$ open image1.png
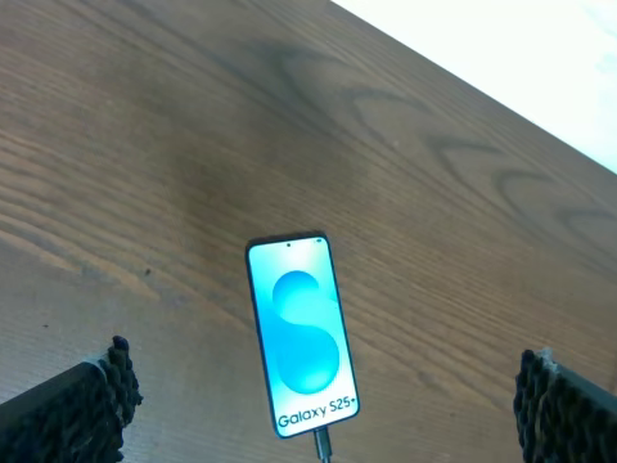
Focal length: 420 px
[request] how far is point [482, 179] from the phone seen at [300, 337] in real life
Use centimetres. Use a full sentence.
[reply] The straight-line distance between the phone seen at [300, 337] and point [482, 179] is 27.9 centimetres.
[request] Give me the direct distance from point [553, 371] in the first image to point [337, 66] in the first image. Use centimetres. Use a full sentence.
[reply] The segment joining point [553, 371] in the first image and point [337, 66] in the first image has a length of 39.9 centimetres.
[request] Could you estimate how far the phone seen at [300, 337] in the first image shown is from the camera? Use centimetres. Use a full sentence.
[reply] The phone seen at [300, 337] in the first image shown lies at roughly 34.7 centimetres from the camera.
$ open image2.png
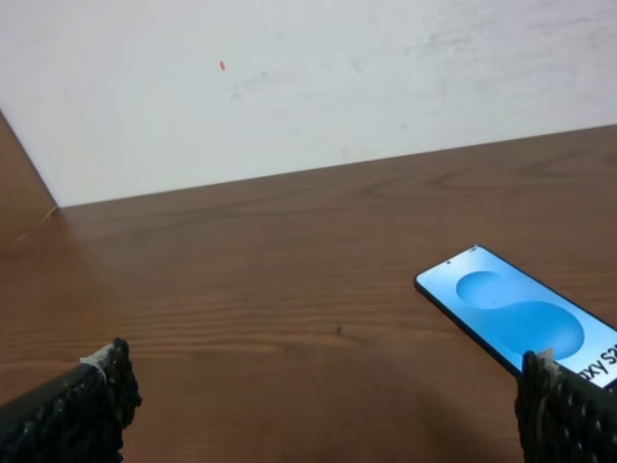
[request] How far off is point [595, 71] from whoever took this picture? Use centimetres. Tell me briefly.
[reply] The distance from the camera to point [595, 71] is 50.9 centimetres.
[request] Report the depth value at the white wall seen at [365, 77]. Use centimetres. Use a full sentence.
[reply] The camera sees the white wall seen at [365, 77] at a depth of 55.0 centimetres.
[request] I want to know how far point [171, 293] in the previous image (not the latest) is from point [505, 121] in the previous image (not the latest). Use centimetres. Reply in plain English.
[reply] Straight-line distance, point [171, 293] in the previous image (not the latest) to point [505, 121] in the previous image (not the latest): 42.9 centimetres.
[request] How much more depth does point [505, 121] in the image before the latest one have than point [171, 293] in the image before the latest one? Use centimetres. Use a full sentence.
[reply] The difference in camera distance, point [505, 121] in the image before the latest one minus point [171, 293] in the image before the latest one, is 17.0 centimetres.
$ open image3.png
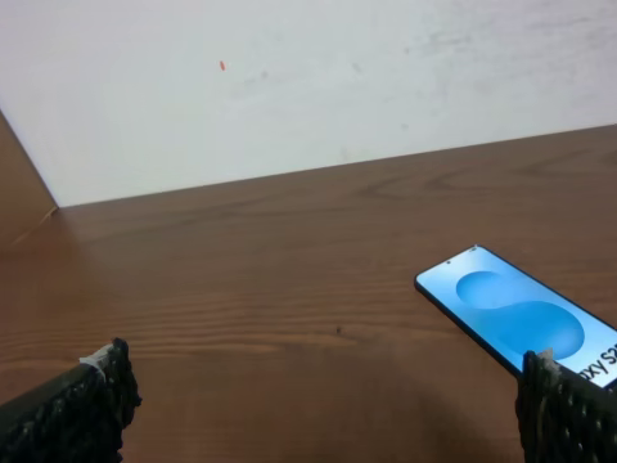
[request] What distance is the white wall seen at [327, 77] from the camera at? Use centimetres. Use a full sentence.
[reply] The distance between the lens and the white wall seen at [327, 77] is 55.7 centimetres.
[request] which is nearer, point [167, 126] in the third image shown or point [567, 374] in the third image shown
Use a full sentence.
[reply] Point [167, 126] in the third image shown and point [567, 374] in the third image shown differ in depth, and the closer of them is point [567, 374] in the third image shown.
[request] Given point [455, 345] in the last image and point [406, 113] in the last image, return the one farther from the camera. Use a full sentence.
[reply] Of point [455, 345] in the last image and point [406, 113] in the last image, the more distant from the viewpoint is point [406, 113] in the last image.
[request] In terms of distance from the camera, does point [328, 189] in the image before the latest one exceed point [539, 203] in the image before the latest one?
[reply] Yes
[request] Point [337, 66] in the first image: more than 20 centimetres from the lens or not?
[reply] Yes
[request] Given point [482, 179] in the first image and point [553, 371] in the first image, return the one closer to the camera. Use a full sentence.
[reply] Of point [482, 179] in the first image and point [553, 371] in the first image, the lower depth value goes to point [553, 371] in the first image.
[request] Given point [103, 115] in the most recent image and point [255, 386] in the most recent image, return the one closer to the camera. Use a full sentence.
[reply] In the depth comparison of point [103, 115] in the most recent image and point [255, 386] in the most recent image, the closer one is point [255, 386] in the most recent image.
